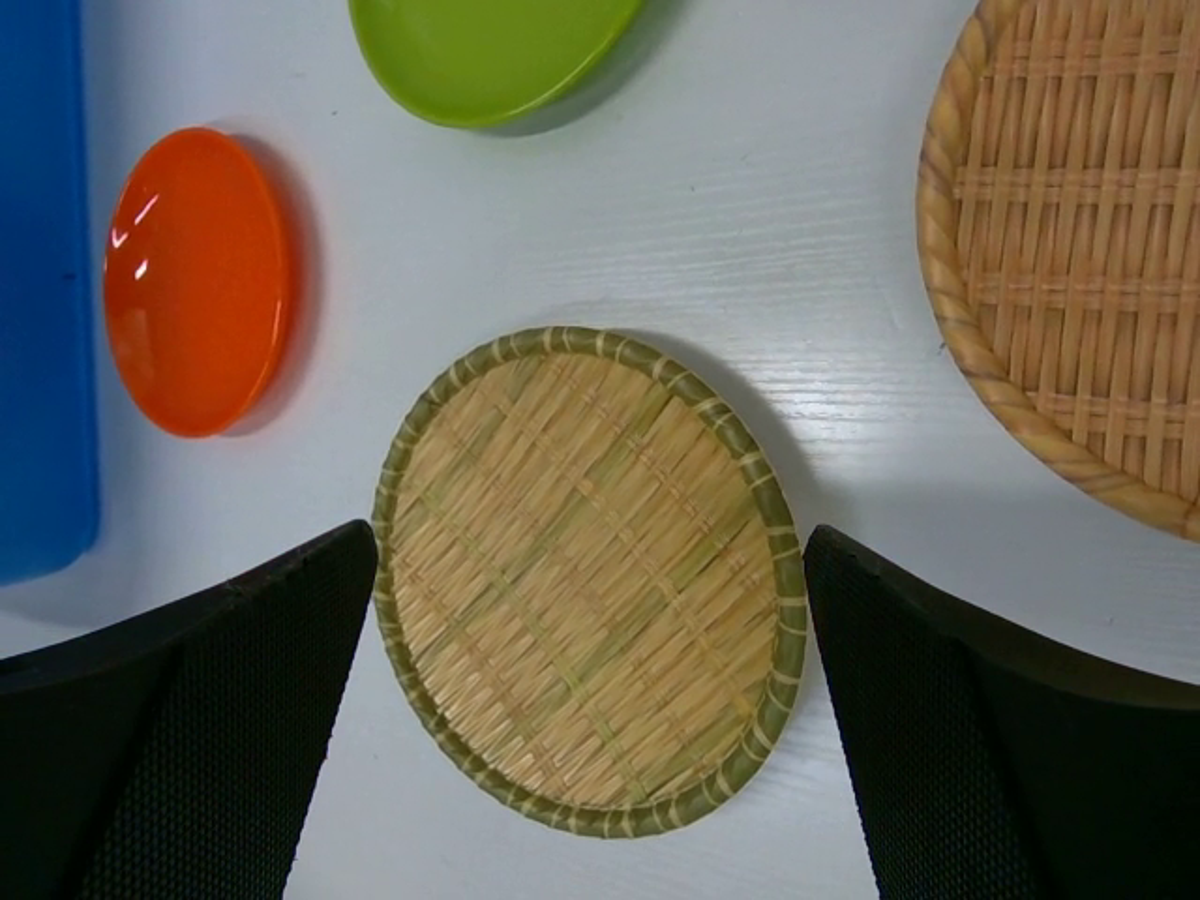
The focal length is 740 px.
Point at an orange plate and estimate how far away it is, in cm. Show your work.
Position in the image: (197, 257)
Endpoints: (198, 128), (198, 435)
Size in the image = 435 - 128 = 307 px
Actual size ≈ 14.8 cm
Depth = focal length · actual size / size in the image = 740 · 14.8 / 307 = 35.7 cm
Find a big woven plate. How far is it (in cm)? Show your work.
Position in the image: (593, 610)
Endpoints: (584, 328), (596, 836)
Size in the image = √((596 - 584)² + (836 - 328)²) = 508 px
Actual size ≈ 17.4 cm
Depth = focal length · actual size / size in the image = 740 · 17.4 / 508 = 25.3 cm
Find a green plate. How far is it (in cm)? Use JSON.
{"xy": [469, 64], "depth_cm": 28.1}
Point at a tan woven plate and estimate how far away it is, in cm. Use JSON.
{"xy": [1060, 158], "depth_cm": 18.2}
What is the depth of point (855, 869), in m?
0.230
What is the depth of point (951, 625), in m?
0.091
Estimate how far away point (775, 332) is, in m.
0.234
